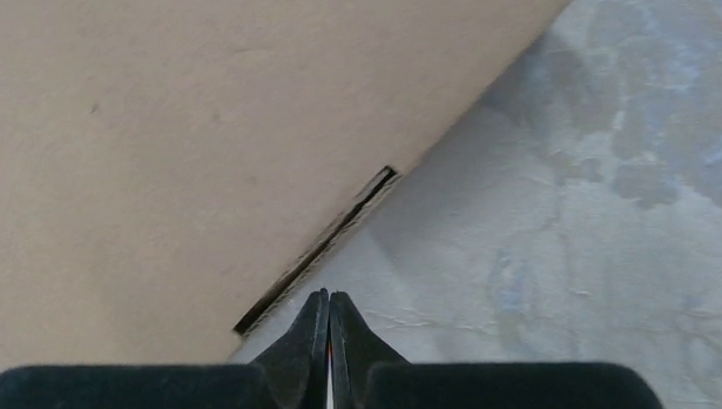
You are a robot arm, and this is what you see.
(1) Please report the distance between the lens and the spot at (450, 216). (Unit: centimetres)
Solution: 18.1
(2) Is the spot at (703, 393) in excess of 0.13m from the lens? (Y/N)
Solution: Y.
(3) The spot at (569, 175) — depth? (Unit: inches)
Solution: 6.8
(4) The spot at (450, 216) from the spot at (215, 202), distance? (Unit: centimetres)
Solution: 8.7
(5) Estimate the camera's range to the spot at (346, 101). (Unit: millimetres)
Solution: 118
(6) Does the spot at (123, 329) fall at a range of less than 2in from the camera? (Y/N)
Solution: N.
